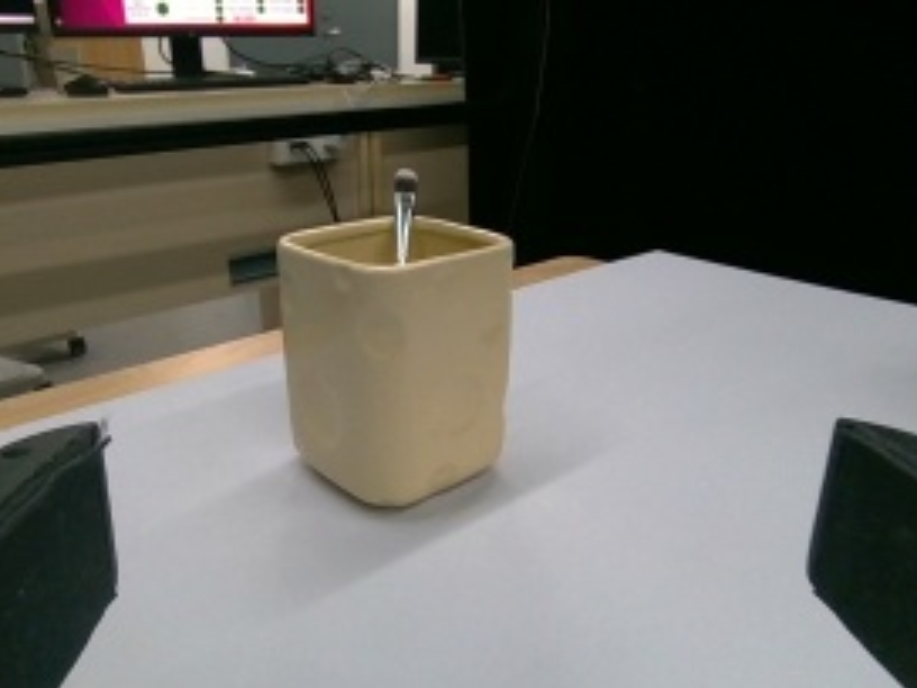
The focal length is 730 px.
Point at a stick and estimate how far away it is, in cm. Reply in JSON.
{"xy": [402, 210], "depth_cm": 34.6}
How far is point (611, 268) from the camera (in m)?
0.669
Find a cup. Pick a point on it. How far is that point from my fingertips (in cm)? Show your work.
Where the fingertips would meet: pixel (444, 452), depth ≈ 11.4 cm
Cup: pixel (396, 359), depth ≈ 28.1 cm
Forward = object depth - fingertip depth = 28.1 - 11.4 = 16.7 cm
Right of the fingertips ≈ -0.4 cm
Down from the fingertips ≈ -2.5 cm
Distance = √(forward² + right² + down²) = √(16.7² + (-0.4)² + (-2.5)²) = 16.9 cm
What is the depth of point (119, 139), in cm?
107.5
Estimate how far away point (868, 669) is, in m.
0.231
